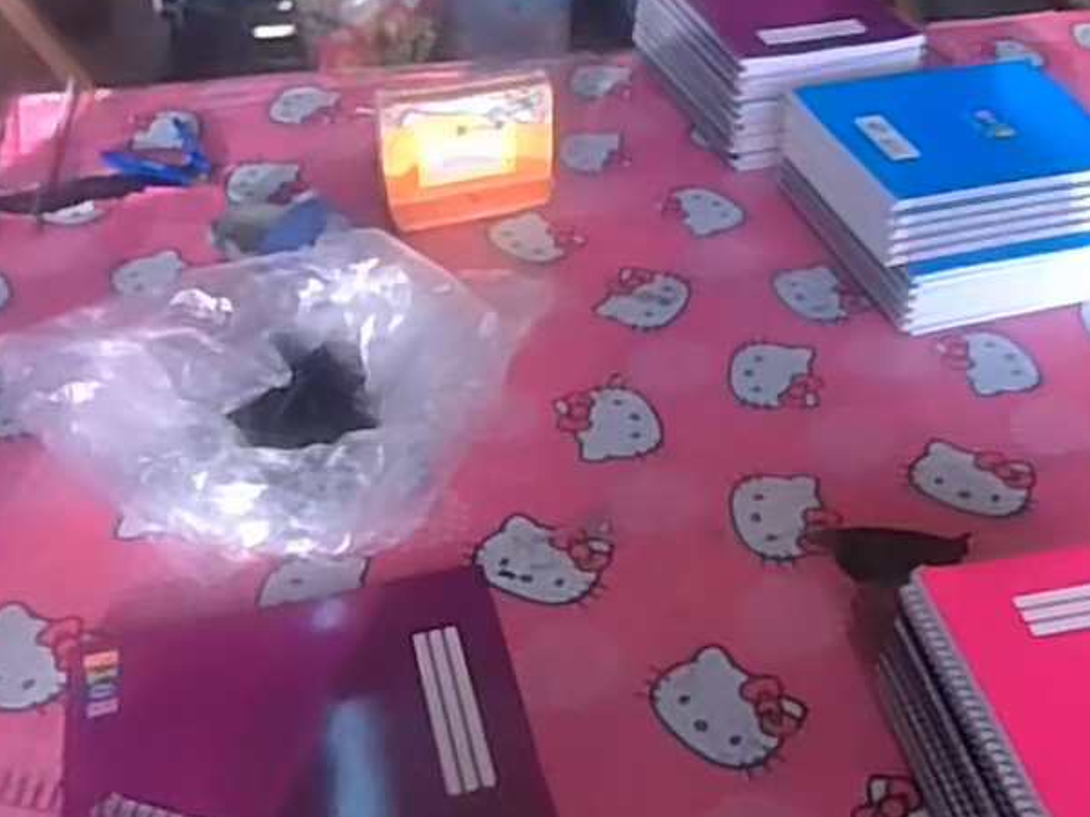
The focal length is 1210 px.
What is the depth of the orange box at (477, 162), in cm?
111.0
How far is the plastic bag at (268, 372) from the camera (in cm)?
86.8
